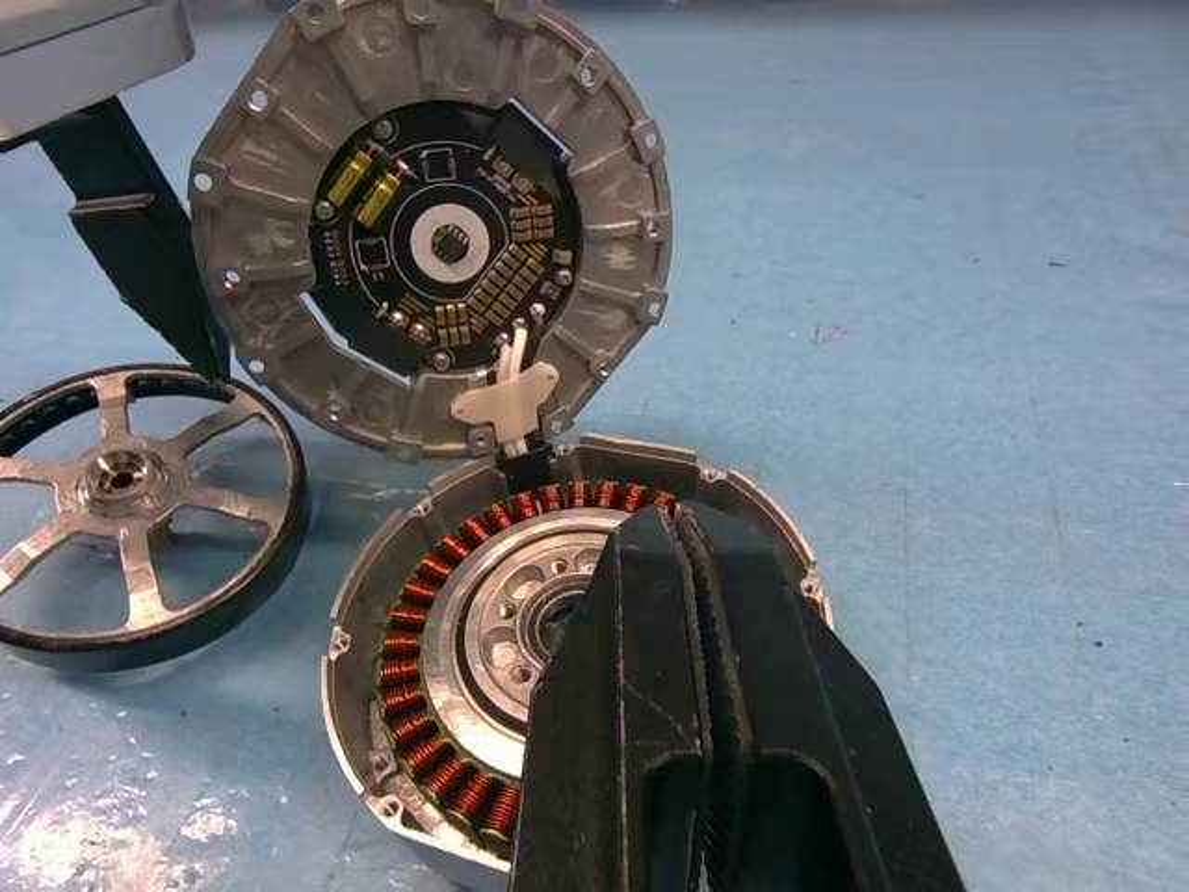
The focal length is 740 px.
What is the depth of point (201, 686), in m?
0.18
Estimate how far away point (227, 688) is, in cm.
18.1
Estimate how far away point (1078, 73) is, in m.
0.36
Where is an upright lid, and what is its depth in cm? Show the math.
Pixel: (430, 223)
Opposite edges: (195, 230), (669, 230)
Size in pixels = 669 - 195 = 474 px
Physical size ≈ 9.3 cm
Distance from the camera = focal length · physical size / size in pixels = 740 · 9.3 / 474 = 14.5 cm
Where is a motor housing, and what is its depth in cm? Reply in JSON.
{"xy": [446, 688], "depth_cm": 14.3}
